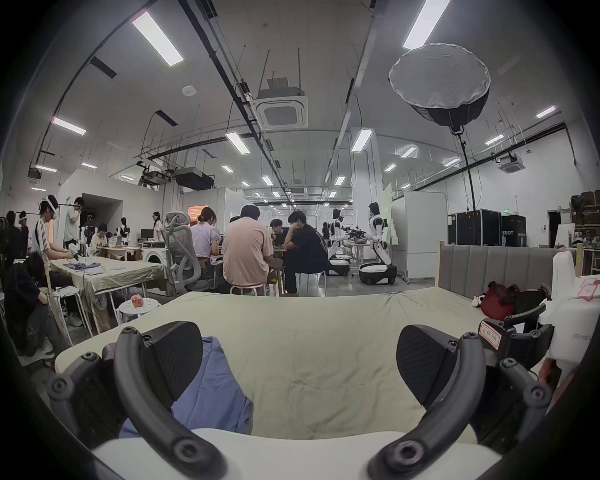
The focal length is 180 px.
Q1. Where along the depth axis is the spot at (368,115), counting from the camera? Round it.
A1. 4.8 m

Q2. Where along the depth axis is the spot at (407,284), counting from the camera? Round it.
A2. 2.8 m

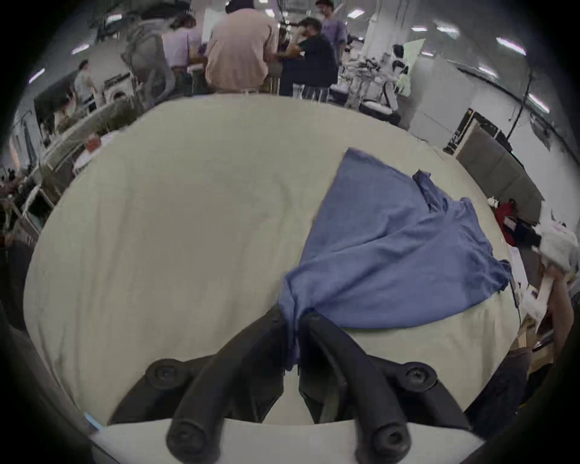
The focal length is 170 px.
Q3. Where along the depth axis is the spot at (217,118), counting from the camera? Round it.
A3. 0.4 m

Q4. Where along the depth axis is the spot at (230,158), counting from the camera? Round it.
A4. 0.3 m

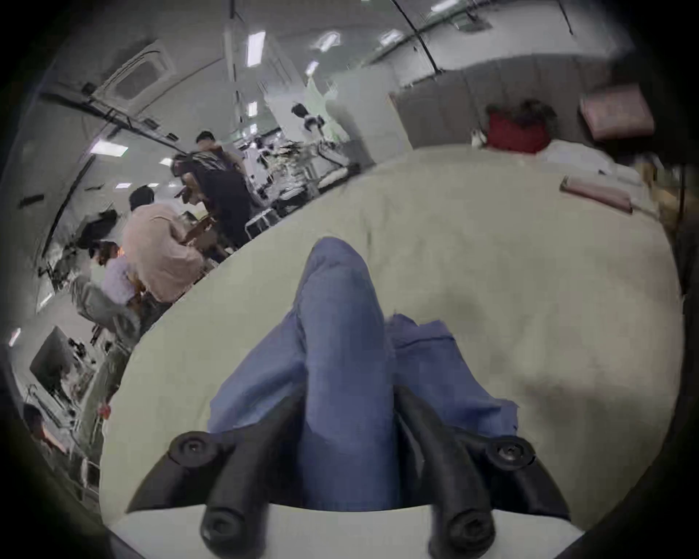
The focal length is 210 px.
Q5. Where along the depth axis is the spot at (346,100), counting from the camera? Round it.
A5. 2.3 m

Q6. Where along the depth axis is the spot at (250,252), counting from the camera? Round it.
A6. 0.7 m

